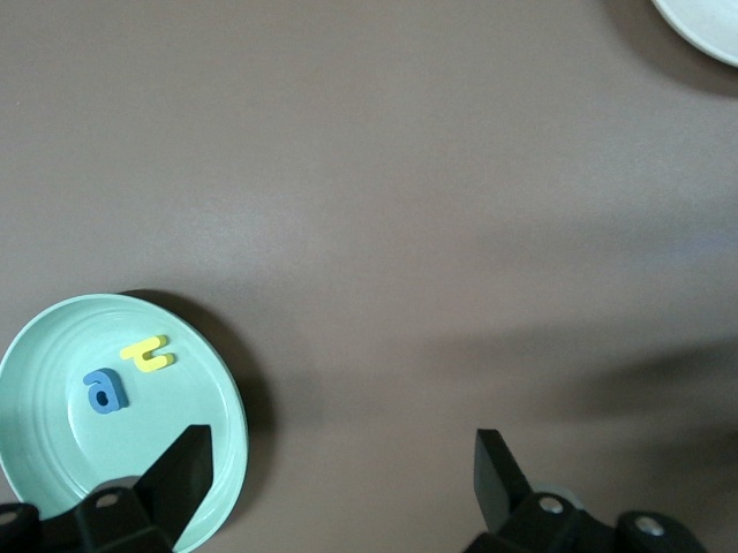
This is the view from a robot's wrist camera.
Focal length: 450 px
Distance from the fingertips to the green plate located at <45, 345>: 287 millimeters.
